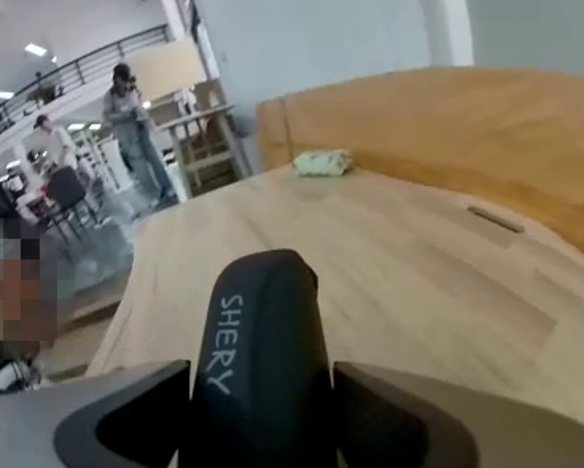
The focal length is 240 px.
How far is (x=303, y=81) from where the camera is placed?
94.1 centimetres

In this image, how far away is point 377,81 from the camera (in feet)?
1.875

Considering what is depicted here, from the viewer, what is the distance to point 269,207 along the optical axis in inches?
23.30

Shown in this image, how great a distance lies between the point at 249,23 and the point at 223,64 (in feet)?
2.593

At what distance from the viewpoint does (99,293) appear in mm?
1310

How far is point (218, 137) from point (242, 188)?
62.60 inches

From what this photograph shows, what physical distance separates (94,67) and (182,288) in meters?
5.908

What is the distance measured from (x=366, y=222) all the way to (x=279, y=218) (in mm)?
188

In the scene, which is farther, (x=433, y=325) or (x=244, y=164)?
(x=244, y=164)

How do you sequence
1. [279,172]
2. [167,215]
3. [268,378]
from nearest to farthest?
[268,378] < [167,215] < [279,172]

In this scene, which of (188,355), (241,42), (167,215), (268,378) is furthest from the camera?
(241,42)

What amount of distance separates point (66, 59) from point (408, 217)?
6381 mm

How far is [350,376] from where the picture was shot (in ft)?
0.299

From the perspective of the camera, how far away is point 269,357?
0.093 m

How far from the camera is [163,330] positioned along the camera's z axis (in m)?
0.298

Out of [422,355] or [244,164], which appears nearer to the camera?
[422,355]

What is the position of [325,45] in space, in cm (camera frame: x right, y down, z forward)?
(13.5, -66.2, 72.8)

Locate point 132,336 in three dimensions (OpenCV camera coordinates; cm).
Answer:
(-23.5, 15.5, 29.2)

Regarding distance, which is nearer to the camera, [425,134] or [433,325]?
[433,325]

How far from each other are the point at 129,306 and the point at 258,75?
1445 millimetres

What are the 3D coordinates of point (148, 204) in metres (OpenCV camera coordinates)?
(-1.530, -0.331, 2.287)

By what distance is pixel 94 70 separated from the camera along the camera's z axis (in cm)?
332.8

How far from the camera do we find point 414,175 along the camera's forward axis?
0.581 metres
